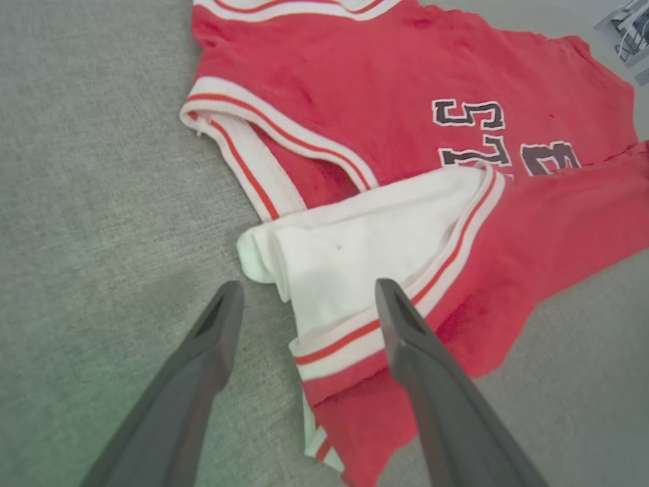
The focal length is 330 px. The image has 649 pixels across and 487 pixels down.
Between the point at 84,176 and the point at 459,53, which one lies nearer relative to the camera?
the point at 84,176

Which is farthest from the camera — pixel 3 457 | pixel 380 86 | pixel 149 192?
pixel 380 86

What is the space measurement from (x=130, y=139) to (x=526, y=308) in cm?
19.8

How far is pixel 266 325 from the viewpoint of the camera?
0.129 metres

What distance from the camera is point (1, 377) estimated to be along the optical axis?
9.7 cm

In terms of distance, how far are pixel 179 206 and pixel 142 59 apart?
79 millimetres

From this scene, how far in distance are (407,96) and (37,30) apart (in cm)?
18.7

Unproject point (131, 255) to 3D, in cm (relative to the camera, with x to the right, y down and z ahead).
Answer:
(-7.2, 0.4, 12.0)

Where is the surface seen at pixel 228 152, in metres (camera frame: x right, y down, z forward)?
(-0.042, -0.039, 0.141)

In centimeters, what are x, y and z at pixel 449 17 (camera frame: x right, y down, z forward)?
(9.5, -17.2, 24.6)

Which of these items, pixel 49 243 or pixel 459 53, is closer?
pixel 49 243

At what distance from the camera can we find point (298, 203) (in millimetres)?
143

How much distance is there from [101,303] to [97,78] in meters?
0.100

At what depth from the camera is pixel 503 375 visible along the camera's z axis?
170mm

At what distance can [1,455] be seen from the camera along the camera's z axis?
0.091 meters

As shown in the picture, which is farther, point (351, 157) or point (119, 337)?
point (351, 157)

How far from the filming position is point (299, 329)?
12.4 cm

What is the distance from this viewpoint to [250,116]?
14.2 centimetres

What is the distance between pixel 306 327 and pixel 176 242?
6.0cm

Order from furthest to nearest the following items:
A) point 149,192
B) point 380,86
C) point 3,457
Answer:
point 380,86 > point 149,192 > point 3,457

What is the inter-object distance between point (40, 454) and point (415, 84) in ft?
0.778

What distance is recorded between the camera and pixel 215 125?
0.142 metres

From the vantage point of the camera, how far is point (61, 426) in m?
0.099
